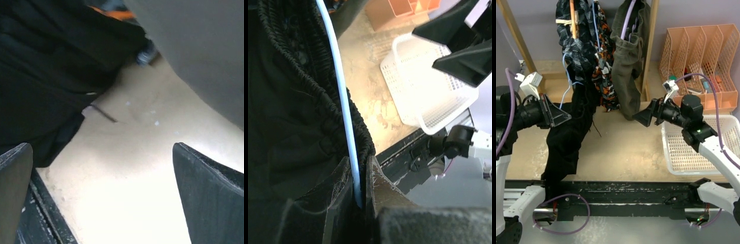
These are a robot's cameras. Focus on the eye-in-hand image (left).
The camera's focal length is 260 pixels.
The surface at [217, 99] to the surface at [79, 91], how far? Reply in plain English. Just about 21.4 cm.
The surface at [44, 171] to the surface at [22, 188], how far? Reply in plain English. Just about 40.2 cm.
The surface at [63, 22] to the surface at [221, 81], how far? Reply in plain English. Just about 18.5 cm.
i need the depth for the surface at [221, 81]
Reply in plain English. I'd say 24.5 cm.
